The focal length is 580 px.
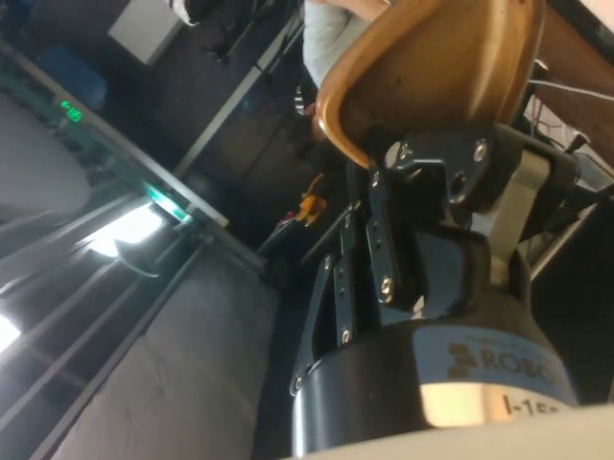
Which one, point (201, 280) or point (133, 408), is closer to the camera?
point (133, 408)

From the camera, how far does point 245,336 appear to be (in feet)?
13.01

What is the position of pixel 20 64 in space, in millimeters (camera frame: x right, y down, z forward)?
(-2167, -1320, 4419)

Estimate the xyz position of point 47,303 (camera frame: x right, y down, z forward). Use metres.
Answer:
(-1.296, 0.313, 2.914)

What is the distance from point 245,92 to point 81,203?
1.56 metres

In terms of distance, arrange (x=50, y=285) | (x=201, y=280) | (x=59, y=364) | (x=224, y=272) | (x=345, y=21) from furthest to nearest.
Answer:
1. (x=224, y=272)
2. (x=201, y=280)
3. (x=50, y=285)
4. (x=59, y=364)
5. (x=345, y=21)

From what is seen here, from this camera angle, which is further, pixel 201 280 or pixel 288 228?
pixel 201 280

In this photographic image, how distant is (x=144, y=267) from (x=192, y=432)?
1.32 metres

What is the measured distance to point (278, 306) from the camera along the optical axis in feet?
15.50

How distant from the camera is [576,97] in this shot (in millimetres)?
1006

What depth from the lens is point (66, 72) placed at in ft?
14.90

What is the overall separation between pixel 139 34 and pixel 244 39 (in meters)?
0.81

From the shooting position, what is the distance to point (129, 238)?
3951 mm

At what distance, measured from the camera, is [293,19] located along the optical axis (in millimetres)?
4099

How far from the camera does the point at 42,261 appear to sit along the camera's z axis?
2984 mm

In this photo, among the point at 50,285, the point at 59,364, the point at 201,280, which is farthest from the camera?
the point at 201,280

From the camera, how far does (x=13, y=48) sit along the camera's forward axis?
4.42 m

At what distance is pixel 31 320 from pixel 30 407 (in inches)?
21.73

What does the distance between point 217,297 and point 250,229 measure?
101.1 cm

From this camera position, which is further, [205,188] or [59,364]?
[205,188]

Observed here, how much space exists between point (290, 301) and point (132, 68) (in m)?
2.21

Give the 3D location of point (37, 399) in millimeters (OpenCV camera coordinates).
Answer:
(-1089, 639, 2363)

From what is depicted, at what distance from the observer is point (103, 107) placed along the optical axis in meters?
4.70
